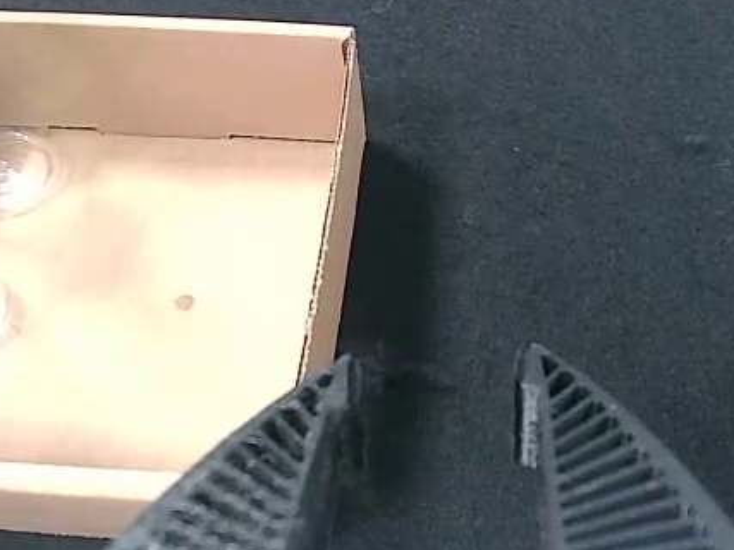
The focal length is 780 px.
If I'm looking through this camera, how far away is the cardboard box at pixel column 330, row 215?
Maybe 8.8 inches.
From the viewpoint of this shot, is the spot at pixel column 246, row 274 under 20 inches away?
yes
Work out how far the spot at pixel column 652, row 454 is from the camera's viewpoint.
Looks like 4.1 inches.
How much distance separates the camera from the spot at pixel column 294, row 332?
I'd say 9.9 inches.
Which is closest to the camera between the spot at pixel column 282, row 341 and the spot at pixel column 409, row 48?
The spot at pixel column 282, row 341 is nearer the lens.
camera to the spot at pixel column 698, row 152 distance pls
It's 10.8 inches away.
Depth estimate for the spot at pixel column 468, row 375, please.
Its depth is about 9.5 inches.
